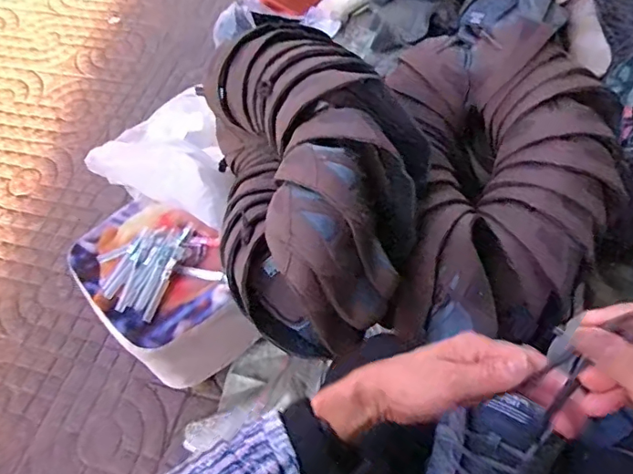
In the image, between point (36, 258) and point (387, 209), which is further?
point (36, 258)

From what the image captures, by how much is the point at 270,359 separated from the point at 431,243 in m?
0.426

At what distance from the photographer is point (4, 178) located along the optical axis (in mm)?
1328

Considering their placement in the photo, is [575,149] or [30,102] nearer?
[575,149]

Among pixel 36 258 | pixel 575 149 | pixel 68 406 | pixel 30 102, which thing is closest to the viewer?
pixel 575 149

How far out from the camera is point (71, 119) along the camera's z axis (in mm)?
1419

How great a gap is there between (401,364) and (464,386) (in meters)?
0.046

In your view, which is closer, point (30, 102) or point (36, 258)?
point (36, 258)

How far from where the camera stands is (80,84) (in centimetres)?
150.1

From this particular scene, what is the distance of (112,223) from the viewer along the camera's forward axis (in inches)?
34.03

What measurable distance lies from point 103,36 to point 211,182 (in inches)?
42.64

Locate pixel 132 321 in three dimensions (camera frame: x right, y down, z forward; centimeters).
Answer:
(-27.3, 12.5, 77.1)

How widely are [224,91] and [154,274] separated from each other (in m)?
0.293

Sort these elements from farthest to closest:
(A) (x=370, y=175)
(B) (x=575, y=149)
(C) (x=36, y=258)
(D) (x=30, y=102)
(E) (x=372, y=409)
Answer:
(D) (x=30, y=102), (C) (x=36, y=258), (B) (x=575, y=149), (A) (x=370, y=175), (E) (x=372, y=409)

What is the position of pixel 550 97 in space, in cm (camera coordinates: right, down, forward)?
(33.1, -19.8, 73.4)

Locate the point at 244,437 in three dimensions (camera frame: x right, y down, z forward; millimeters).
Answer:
(-51, 143, 369)

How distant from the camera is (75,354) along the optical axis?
104.3cm

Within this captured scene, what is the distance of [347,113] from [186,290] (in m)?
0.364

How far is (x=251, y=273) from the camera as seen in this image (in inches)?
27.74

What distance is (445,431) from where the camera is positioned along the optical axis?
0.502 metres

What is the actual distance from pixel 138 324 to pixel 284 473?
0.479 m

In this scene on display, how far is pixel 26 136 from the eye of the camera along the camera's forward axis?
1.386 metres

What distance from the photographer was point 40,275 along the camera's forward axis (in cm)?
116.9
